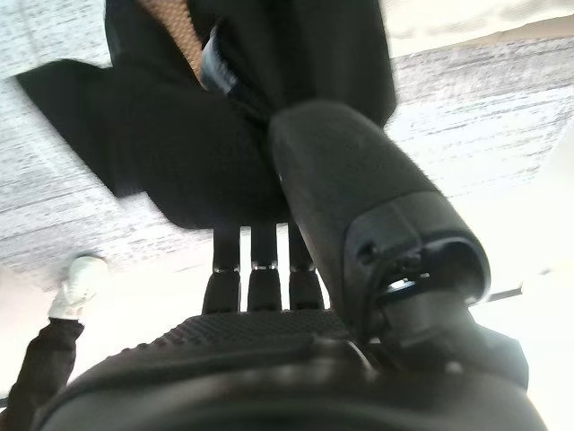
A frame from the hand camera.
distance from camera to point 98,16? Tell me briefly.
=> Point 98,16 sits 27.7 in from the camera.
